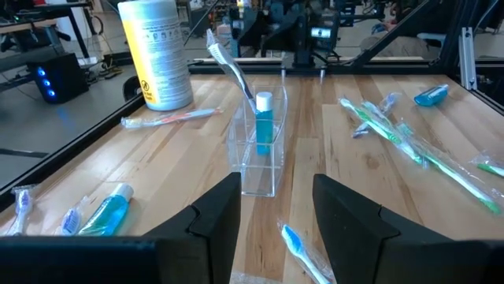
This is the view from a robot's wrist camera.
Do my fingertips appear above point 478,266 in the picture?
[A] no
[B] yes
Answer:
B
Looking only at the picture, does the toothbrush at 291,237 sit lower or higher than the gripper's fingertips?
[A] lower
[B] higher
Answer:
A
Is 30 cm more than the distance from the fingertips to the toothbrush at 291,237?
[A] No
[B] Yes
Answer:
B
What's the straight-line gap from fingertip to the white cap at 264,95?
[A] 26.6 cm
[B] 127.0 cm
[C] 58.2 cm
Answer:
A
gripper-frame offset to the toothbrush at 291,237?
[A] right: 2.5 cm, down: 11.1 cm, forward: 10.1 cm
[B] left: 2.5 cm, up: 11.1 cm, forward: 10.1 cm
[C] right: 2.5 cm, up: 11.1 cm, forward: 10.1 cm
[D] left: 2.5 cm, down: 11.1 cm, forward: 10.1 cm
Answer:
A
